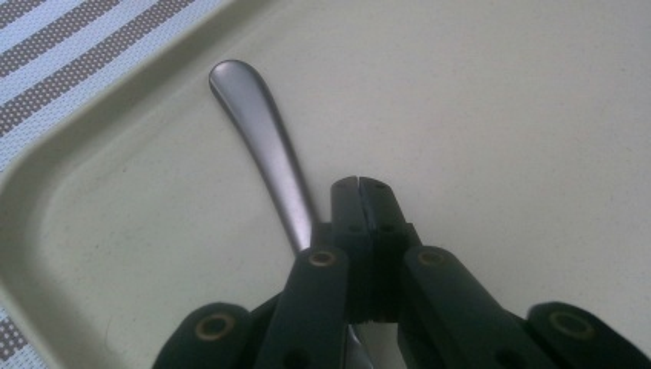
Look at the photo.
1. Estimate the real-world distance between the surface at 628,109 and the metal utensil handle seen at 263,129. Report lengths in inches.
Roughly 5.8 inches.
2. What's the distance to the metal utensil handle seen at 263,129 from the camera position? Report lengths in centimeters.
12.0 centimeters or so.
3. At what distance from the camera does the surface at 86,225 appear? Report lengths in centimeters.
Approximately 11.2 centimeters.
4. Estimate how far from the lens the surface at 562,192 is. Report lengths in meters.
That's 0.122 meters.
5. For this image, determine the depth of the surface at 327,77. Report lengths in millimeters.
Its depth is about 132 millimeters.
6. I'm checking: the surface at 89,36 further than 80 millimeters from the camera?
Yes.
